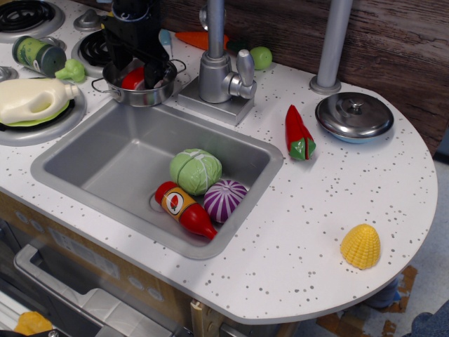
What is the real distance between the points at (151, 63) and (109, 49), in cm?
6.9
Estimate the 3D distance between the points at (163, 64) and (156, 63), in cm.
0.9
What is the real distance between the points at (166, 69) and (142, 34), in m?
0.050
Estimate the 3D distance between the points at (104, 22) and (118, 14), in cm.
6.0
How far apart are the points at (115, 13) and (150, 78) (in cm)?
9.1
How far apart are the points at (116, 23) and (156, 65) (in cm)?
7.2
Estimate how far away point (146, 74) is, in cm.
53.0
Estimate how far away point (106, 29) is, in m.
0.536
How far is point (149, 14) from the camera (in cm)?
47.8
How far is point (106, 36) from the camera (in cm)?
52.9
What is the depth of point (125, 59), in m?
0.574
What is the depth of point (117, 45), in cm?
54.1
